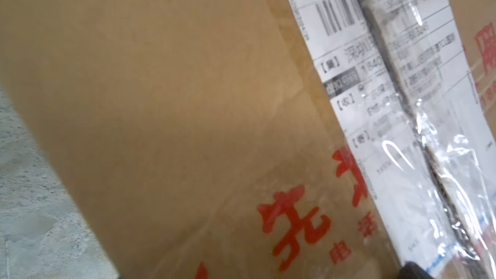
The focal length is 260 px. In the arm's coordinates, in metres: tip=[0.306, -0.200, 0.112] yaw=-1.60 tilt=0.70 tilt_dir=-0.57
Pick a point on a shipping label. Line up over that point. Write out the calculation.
Shipping label: pixel (400, 61)
Going straight down, the gripper lands at: (270, 278)
Gap right in the image ≈ 0.050 m
Gap up in the image ≈ 0.077 m
Image right, in the arm's axes = (cos(yaw), sin(yaw)) = (cos(-1.60), sin(-1.60)) = (-0.029, -1.000)
Image up, in the arm's axes = (-sin(yaw), cos(yaw)) = (1.000, -0.029)
Move = gap right × image right + gap up × image up = 0.050 × (-0.029, -1.000) + 0.077 × (1.000, -0.029) = (0.076, -0.052) m
New position = tip + move = (0.306, -0.200) + (0.076, -0.052) = (0.382, -0.252) m
Length of the move = √(0.076² + (-0.052)²) = 0.092 m
Lined up before the move (within 0.02 m)? 0.092 ≥ 0.02, so no
